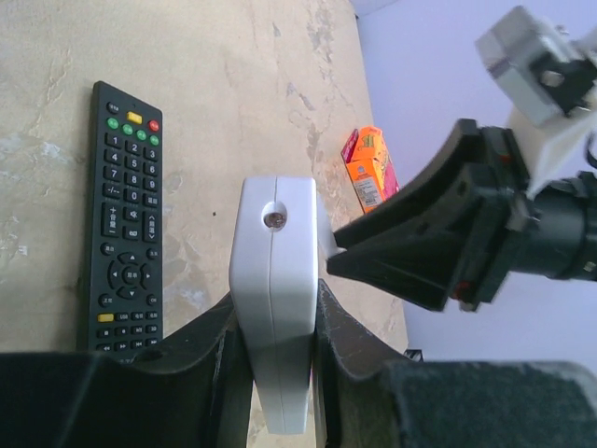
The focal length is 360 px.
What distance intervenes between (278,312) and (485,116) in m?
0.72

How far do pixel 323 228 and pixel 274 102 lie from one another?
0.23 metres

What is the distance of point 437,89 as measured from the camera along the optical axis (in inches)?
28.21

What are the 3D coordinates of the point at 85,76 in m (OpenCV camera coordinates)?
(-0.138, -0.095, 0.226)

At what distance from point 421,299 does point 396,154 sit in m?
0.58

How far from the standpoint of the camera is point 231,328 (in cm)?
9.2

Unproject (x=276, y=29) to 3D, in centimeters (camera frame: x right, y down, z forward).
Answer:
(-3.4, -24.3, 44.5)

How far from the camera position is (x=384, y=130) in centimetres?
77.4

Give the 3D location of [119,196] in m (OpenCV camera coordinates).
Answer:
(-0.109, -0.018, 0.213)

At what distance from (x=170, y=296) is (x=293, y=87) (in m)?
0.32

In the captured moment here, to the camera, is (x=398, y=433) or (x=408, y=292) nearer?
(x=398, y=433)

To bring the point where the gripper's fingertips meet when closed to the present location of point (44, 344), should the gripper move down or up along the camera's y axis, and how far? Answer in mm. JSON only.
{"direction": "down", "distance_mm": 37}

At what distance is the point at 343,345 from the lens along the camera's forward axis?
8.2cm

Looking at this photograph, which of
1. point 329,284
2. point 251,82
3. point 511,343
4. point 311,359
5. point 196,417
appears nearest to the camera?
point 196,417

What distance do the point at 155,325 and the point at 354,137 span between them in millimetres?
484

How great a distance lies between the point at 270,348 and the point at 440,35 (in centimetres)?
78.4

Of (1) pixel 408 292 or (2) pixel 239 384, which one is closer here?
(2) pixel 239 384

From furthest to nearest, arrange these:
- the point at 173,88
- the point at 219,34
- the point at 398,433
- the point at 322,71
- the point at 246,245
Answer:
1. the point at 322,71
2. the point at 219,34
3. the point at 173,88
4. the point at 246,245
5. the point at 398,433

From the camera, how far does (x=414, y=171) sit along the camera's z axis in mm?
753

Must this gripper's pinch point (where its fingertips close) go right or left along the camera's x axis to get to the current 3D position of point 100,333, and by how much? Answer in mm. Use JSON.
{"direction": "left", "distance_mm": 98}

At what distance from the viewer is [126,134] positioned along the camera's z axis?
22.6 cm

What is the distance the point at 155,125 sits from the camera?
24.7 cm

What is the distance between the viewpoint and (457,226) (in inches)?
7.35

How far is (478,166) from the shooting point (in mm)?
178

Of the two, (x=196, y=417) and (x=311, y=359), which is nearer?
(x=196, y=417)

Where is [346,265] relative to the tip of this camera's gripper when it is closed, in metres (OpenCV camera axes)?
(0.036, 0.001, 0.095)

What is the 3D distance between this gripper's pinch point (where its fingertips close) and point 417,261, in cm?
10.4
